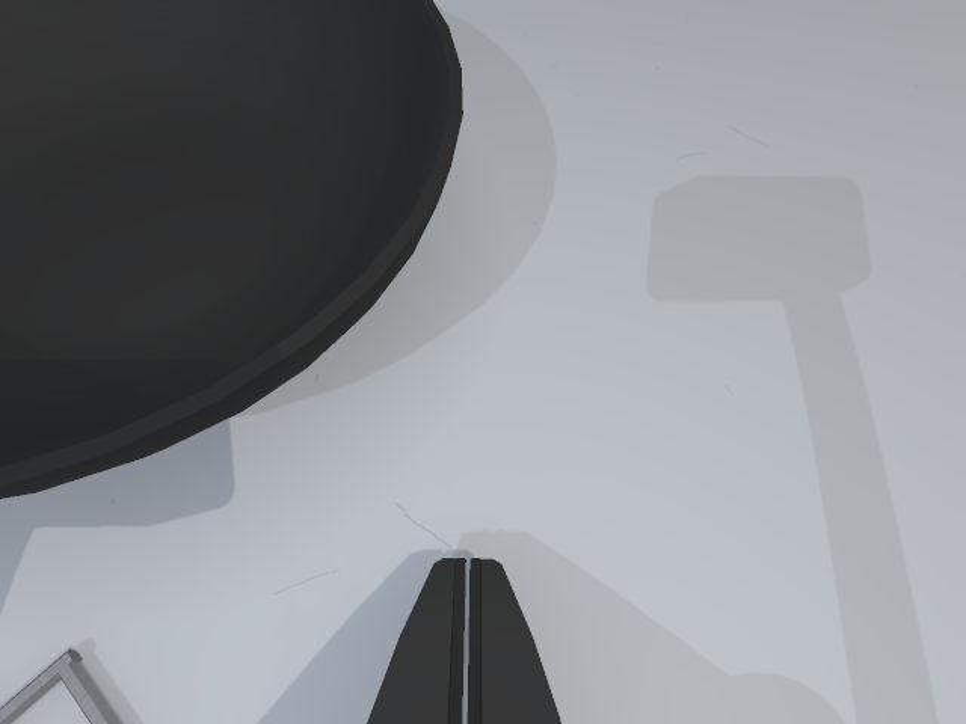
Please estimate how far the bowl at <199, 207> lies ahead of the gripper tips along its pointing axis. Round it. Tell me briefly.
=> Close to 9 cm.
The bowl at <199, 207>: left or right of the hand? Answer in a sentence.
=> For the bowl at <199, 207>, it's left.
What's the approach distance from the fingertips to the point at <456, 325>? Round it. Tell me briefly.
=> Roughly 6 cm ahead of the tips.
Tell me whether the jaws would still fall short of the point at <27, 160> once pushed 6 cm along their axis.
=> Yep.
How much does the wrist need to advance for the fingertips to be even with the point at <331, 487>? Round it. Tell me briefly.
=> Approx. 2 cm.
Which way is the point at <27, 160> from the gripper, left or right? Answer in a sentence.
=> I'd say left.
